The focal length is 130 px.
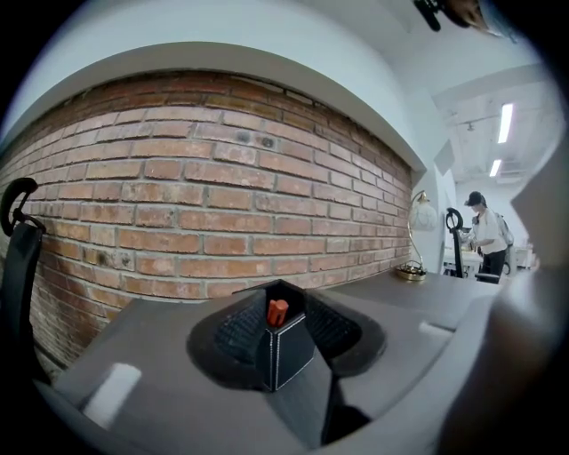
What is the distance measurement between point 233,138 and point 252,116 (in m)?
0.10

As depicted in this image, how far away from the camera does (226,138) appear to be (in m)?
0.30

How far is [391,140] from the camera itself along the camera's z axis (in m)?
0.49

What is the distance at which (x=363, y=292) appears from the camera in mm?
387

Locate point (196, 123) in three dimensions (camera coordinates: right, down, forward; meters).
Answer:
(-0.242, -0.279, 0.267)

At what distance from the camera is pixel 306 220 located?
400 mm

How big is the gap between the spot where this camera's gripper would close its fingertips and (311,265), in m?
0.32

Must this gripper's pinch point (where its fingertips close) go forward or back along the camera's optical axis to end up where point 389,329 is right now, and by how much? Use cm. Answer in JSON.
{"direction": "back", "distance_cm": 7.1}

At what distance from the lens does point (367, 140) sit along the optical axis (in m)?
0.53

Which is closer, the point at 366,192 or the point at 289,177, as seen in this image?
the point at 289,177

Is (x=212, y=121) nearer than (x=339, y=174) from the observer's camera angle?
Yes

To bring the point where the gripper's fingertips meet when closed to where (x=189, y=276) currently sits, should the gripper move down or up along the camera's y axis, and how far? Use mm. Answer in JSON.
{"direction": "down", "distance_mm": 72}

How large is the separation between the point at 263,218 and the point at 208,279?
0.698 ft

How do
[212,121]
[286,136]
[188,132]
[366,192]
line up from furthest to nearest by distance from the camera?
1. [366,192]
2. [286,136]
3. [212,121]
4. [188,132]

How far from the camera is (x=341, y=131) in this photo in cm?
45.9

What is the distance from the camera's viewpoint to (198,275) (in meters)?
0.29

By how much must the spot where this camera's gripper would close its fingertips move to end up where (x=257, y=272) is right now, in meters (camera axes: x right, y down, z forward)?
(-0.084, 0.071, 0.234)

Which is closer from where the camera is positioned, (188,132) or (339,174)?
(188,132)

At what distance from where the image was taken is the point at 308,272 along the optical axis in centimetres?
40.5

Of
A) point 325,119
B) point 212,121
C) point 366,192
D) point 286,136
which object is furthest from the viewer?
point 366,192

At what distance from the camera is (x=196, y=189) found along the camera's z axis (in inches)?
11.14

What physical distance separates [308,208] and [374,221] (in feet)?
1.19

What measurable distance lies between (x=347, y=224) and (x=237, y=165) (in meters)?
0.41

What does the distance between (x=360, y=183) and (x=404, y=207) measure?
1.615 feet

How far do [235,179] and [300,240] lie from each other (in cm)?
24.7

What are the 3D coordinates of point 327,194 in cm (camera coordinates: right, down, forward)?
(13.9, -10.7, 43.0)

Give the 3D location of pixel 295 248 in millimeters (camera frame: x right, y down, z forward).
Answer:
(28, 65, 387)
